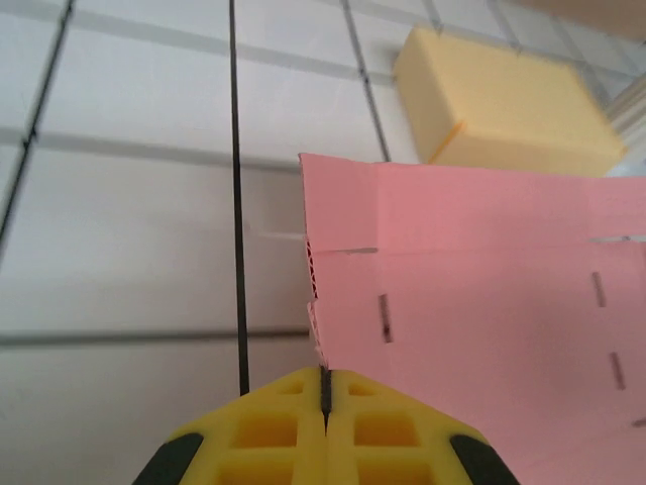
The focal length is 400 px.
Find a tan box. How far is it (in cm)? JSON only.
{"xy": [488, 106], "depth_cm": 26.1}
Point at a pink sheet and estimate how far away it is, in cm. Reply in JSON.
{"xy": [512, 315], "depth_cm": 20.0}
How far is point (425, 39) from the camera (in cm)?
28.3
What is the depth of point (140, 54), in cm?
24.4
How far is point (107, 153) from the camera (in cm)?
20.2
